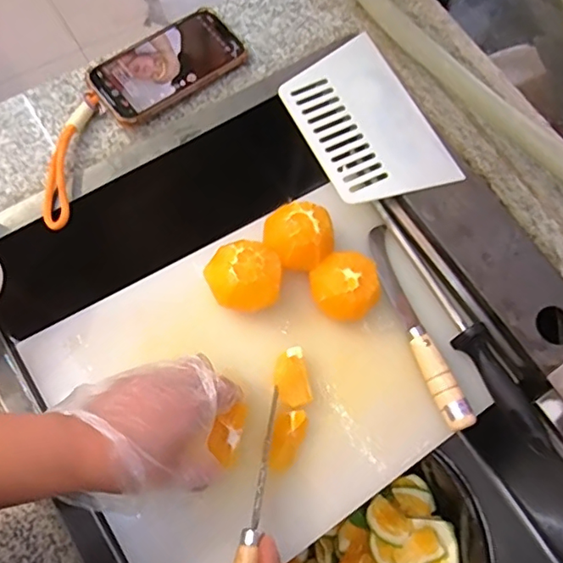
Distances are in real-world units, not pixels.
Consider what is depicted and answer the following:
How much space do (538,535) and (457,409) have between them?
308 mm

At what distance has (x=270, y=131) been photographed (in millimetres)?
588

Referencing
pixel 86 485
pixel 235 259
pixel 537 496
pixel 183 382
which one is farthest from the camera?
pixel 537 496

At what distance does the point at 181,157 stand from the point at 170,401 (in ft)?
0.86

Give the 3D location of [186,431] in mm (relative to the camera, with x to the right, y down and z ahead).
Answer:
(-66, 103, 377)

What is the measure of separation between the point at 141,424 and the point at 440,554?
1.170ft

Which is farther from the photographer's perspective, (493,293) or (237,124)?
(237,124)

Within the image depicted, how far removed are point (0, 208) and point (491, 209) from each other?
0.45 meters

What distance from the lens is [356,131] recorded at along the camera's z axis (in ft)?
1.74

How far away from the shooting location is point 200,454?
39.7 cm

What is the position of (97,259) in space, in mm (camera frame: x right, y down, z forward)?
(-191, -23, 569)

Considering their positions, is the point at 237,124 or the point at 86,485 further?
the point at 237,124

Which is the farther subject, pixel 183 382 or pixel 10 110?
pixel 10 110

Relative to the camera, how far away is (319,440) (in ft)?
1.53

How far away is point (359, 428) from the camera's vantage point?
1.551 ft

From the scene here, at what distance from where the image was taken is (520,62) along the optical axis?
44.33 inches

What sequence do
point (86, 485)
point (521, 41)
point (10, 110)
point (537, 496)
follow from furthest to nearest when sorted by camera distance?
point (521, 41) → point (537, 496) → point (10, 110) → point (86, 485)

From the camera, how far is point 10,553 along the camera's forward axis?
403mm

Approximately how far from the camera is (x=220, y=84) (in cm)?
54.4

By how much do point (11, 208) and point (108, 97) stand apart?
0.14m

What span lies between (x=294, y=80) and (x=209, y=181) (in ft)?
0.46

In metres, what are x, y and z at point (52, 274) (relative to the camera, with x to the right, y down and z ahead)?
(-0.230, -0.007, 0.546)

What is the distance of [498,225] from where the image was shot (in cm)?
51.1
